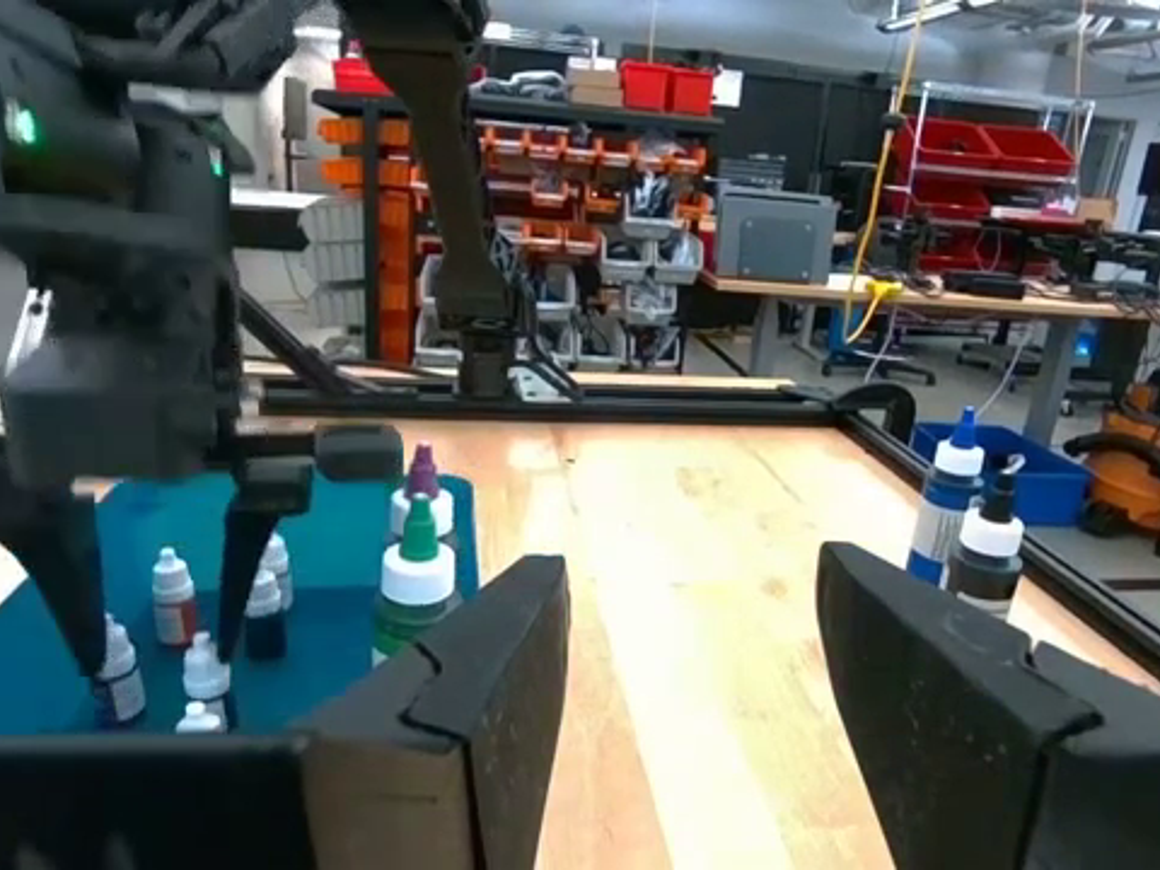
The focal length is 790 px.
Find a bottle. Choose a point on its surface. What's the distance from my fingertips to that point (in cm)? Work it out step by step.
Where the fingertips would meet: pixel (693, 572), depth ≈ 10.9 cm
Bottle: pixel (414, 602), depth ≈ 29.3 cm
Forward = object depth − fingertip depth = 29.3 − 10.9 = 18.4 cm
Right of the fingertips ≈ -8.7 cm
Down from the fingertips ≈ 4.3 cm
Total distance = √(forward² + right² + down²) = √(18.4² + (-8.7)² + 4.3²) = 20.8 cm
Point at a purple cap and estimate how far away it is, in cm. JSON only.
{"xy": [419, 474], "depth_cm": 33.9}
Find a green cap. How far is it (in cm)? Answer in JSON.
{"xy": [419, 532], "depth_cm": 29.5}
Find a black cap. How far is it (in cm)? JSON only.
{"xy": [999, 494], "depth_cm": 38.6}
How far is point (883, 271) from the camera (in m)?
2.584
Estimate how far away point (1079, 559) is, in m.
2.472
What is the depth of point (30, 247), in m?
0.216
